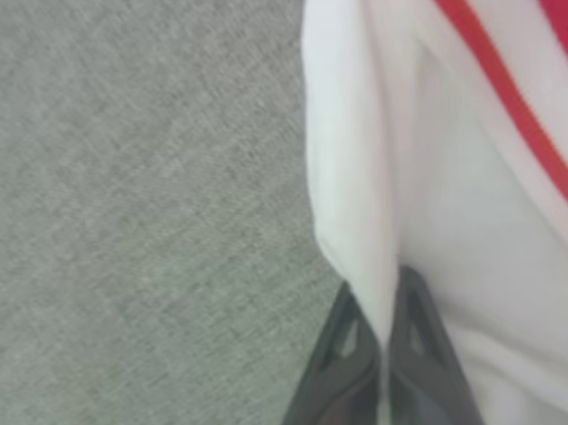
Camera-wise, the point at [279, 76] or the point at [527, 94], which is closer? Reply in plain English. Of the point at [279, 76] and the point at [527, 94], the lower depth value goes to the point at [527, 94].
From this vantage point, how far off is the point at [167, 386]? Reply in plain English. Relative to the camera, the point at [167, 386] sits at a depth of 0.129 m.
Depth estimate for the point at [368, 327], please. Reply in plain English. Seen from the camera, the point at [368, 327] lies at a depth of 0.088 m.
Please report the distance between the lens and the point at [230, 122]. Reply in plain English. Relative to the camera, the point at [230, 122] sits at a depth of 0.120 m.
Give the 3D distance separating the point at [279, 76] and the point at [368, 327]. Reply in plain English. A string stretched from the point at [279, 76] to the point at [368, 327] would measure 0.055 m.
How far from the camera would you say the point at [121, 292] is? Reply in plain English. The estimated depth of the point at [121, 292] from the camera is 0.133 m.
For this image, determine the depth of the point at [213, 338]. Reply in plain English. The distance from the camera to the point at [213, 338] is 0.123 m.
Checking: how far is the point at [121, 292] from the point at [527, 94]? Reply in plain English. A straight line from the point at [121, 292] to the point at [527, 94] would be 0.097 m long.
